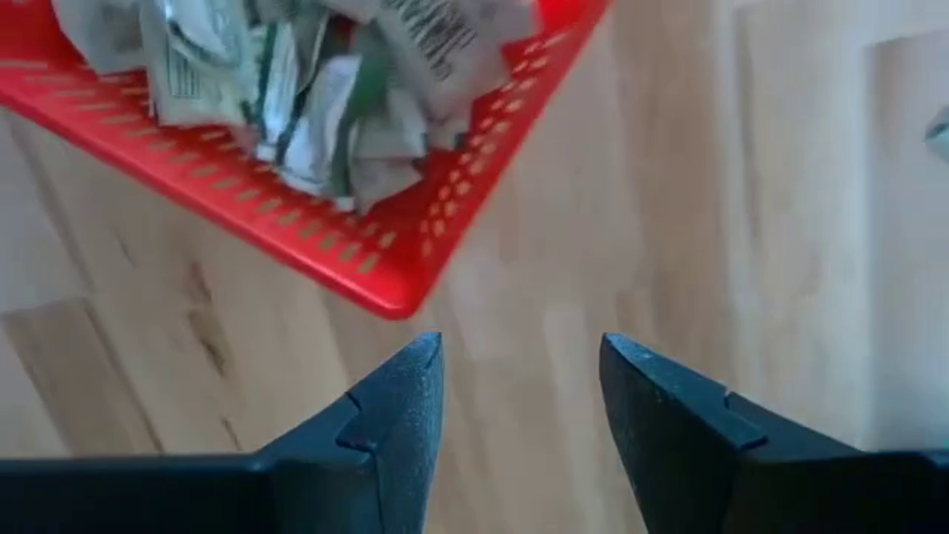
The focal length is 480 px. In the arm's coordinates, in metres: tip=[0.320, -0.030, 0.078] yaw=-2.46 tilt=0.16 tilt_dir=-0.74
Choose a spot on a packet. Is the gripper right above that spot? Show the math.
Packet: at (86, 31)
Where the gripper would land: (513, 269)
Offset right in the picture ~ -0.139 m
Offset up in the picture ~ 0.083 m
Picture right, in the arm's axes = (cos(yaw), sin(yaw)) = (cos(-2.46), sin(-2.46)) = (-0.777, -0.630)
Picture up, in the arm's axes = (-sin(yaw), cos(yaw)) = (0.630, -0.777)
Move = offset right * picture right + offset up * picture up = -0.139 * (-0.777, -0.630) + 0.083 * (0.630, -0.777) = (0.160, 0.023) m
New position = tip + move = (0.320, -0.030) + (0.160, 0.023) = (0.480, -0.007) m
Length of the move = sqrt(0.160**2 + 0.023**2) = 0.162 m
Lined up (within 0.02 m)? 0.162 >= 0.02, so no
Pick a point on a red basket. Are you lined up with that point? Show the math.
Red basket: at (374, 257)
Where the gripper would land: (513, 269)
Offset right in the picture ~ -0.047 m
Offset up in the picture ~ 0.011 m
Picture right, in the arm's axes = (cos(yaw), sin(yaw)) = (cos(-2.46), sin(-2.46)) = (-0.777, -0.630)
Picture up, in the arm's axes = (-sin(yaw), cos(yaw)) = (0.630, -0.777)
Move = offset right * picture right + offset up * picture up = -0.047 * (-0.777, -0.630) + 0.011 * (0.630, -0.777) = (0.043, 0.021) m
New position = tip + move = (0.320, -0.030) + (0.043, 0.021) = (0.363, -0.009) m
Length of the move = sqrt(0.043**2 + 0.021**2) = 0.048 m
Lined up (within 0.02 m)? 0.048 >= 0.02, so no
